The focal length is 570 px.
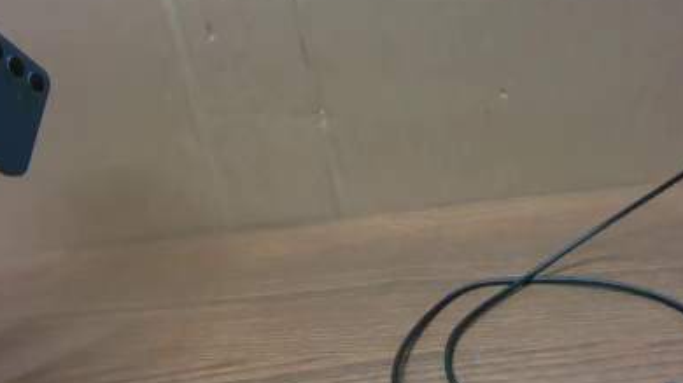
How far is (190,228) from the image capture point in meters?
0.719

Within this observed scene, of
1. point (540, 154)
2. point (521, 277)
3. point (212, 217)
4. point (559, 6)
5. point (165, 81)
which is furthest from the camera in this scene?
point (212, 217)

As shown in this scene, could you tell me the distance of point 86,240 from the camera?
2.497 feet

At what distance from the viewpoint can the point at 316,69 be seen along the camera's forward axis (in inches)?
24.21

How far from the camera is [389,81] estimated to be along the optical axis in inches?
23.72

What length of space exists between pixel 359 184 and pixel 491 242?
0.580ft

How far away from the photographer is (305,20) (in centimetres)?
60.0

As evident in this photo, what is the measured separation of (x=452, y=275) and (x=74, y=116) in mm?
493

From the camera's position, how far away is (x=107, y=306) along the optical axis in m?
0.582

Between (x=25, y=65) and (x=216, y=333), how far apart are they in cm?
25.3

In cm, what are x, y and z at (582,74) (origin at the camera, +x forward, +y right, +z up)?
(55.9, 23.8, 11.5)

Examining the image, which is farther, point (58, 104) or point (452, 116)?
point (58, 104)

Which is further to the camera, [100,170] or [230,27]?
[100,170]

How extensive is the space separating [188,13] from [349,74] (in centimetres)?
18.4

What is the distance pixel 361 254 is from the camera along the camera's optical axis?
570mm

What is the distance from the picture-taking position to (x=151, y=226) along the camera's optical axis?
73.2 cm

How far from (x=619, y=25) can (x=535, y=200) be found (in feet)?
0.610

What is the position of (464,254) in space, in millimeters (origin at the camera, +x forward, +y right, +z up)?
(524, 115, -59)

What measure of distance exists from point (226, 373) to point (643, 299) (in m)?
0.317

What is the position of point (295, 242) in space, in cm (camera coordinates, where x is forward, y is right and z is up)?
(63.3, -5.1, -5.7)

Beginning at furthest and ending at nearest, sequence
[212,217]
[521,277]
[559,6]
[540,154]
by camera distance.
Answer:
1. [212,217]
2. [540,154]
3. [559,6]
4. [521,277]

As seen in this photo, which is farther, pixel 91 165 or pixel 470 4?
pixel 91 165

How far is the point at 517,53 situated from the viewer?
56.6 centimetres
